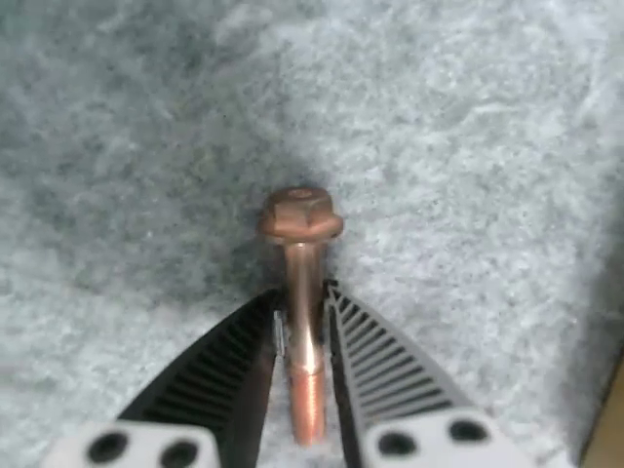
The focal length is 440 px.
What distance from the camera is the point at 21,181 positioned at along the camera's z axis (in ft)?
0.345

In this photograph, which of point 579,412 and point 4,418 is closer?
point 4,418

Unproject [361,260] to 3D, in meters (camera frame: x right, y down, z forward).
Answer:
(0.014, 0.007, 0.122)

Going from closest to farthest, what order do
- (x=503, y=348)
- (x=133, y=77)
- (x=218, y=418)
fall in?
1. (x=218, y=418)
2. (x=133, y=77)
3. (x=503, y=348)

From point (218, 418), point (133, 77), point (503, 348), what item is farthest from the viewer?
point (503, 348)

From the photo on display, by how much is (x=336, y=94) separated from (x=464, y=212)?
4.8 cm

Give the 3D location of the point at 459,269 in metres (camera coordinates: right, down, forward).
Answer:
(0.043, 0.010, 0.127)

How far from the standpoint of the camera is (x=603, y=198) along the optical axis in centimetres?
13.0

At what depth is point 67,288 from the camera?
112 millimetres

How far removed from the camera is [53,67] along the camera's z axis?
3.99 inches

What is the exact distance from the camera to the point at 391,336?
100 millimetres

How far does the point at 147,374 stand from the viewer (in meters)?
0.119

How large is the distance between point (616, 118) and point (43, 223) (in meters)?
0.157

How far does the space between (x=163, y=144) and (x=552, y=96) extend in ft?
0.343

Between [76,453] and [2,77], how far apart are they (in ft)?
0.276

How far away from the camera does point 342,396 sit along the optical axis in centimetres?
9.3

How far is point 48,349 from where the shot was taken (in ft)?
0.374

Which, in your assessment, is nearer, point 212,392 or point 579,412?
point 212,392

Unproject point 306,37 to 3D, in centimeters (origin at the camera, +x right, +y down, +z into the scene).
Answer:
(-0.1, -4.8, 10.8)

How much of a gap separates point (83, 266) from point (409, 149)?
89 mm

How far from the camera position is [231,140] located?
0.362ft

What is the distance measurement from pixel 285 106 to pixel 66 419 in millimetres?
101

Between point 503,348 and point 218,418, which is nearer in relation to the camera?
point 218,418
